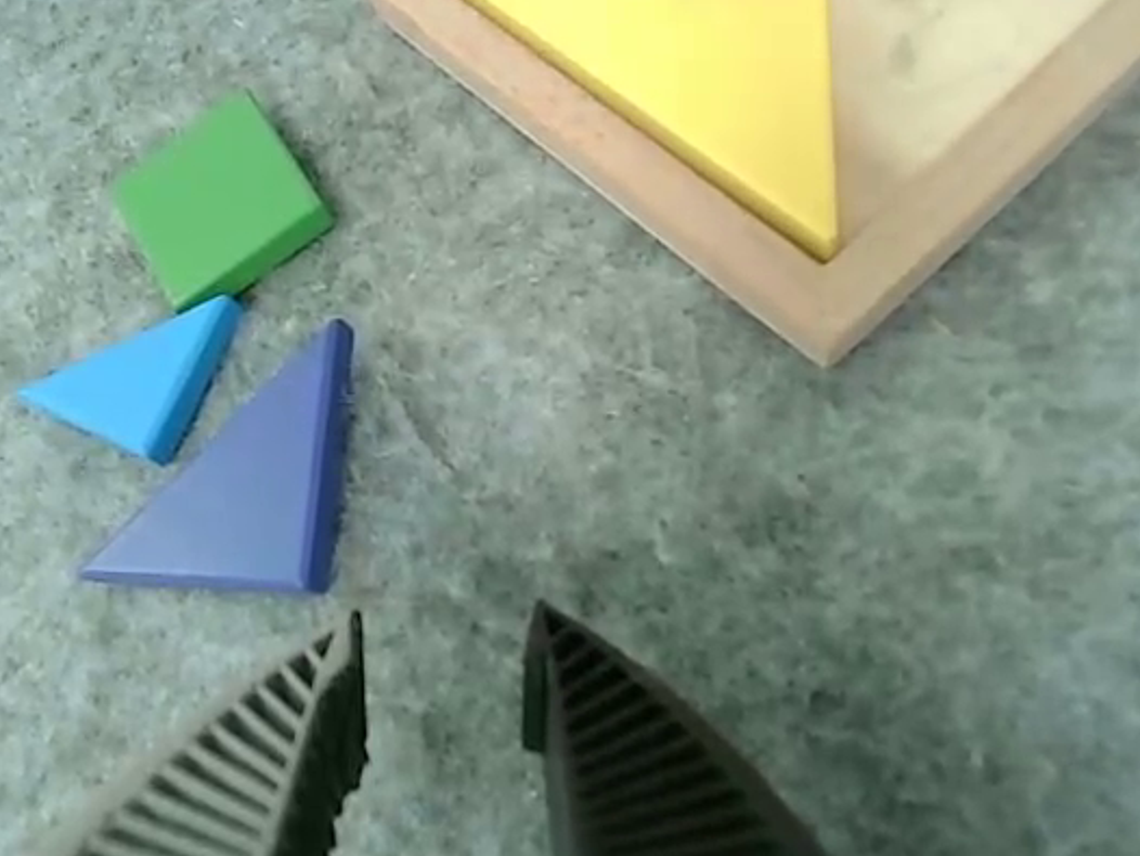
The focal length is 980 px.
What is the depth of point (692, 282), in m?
0.15
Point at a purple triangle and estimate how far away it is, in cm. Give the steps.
Pixel: (254, 499)
Opposite edges: (207, 442), (333, 564)
Apparent size = √((333 − 207)² + (564 − 442)²) = 175 px
True size ≈ 3.1 cm
Depth = focal length × true size ÷ apparent size = 980 × 3.1 ÷ 175 = 17.4 cm
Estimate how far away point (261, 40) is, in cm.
20.0
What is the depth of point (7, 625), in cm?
17.8
